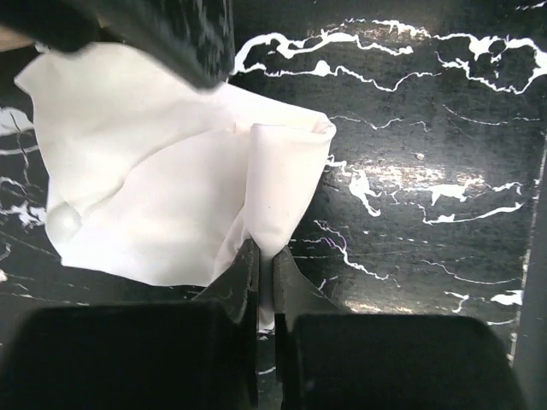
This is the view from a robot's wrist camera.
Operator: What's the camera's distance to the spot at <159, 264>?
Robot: Roughly 161 millimeters.
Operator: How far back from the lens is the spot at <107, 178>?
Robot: The depth is 157 millimeters.
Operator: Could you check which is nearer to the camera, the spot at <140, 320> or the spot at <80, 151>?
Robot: Looks like the spot at <140, 320>.
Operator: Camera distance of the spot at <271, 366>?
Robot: 163 millimeters or so.
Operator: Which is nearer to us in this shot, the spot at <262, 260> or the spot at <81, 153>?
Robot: The spot at <262, 260>, I think.
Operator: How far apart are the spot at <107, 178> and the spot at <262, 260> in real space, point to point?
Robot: Somewhere around 87 millimeters.
